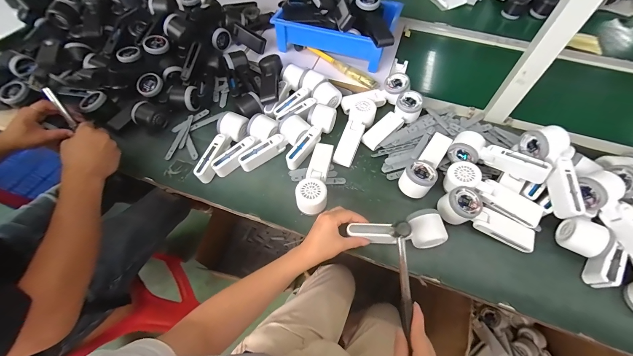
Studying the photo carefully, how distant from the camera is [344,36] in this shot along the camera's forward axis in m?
0.68

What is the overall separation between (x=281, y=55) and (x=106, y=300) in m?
0.76

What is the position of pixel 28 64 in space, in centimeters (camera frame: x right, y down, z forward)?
(-67.9, -26.7, 63.3)

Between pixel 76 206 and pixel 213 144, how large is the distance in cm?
24.6

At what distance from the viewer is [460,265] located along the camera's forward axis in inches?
19.02

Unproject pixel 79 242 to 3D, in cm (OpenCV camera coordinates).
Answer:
(-38.5, 10.5, 43.7)

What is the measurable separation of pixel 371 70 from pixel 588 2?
0.40 m

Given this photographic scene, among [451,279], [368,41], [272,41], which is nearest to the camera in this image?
[451,279]

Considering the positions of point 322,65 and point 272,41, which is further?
point 272,41

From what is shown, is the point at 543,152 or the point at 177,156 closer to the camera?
the point at 543,152

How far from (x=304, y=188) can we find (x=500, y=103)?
0.47 m

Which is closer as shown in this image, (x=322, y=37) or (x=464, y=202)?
(x=464, y=202)

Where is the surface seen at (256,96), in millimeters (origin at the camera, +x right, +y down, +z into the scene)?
(-141, -191, 628)

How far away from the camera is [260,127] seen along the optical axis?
582mm

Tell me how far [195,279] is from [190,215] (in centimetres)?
27.4

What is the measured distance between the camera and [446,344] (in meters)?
0.54

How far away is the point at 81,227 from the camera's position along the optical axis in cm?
44.2

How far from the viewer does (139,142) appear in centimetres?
60.9

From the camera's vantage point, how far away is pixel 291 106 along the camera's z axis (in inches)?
24.90

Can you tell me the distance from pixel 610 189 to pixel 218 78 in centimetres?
85.1

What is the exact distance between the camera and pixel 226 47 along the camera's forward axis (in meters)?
0.76

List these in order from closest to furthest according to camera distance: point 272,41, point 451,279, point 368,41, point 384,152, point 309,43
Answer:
point 451,279
point 384,152
point 368,41
point 309,43
point 272,41

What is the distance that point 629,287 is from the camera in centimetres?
44.0
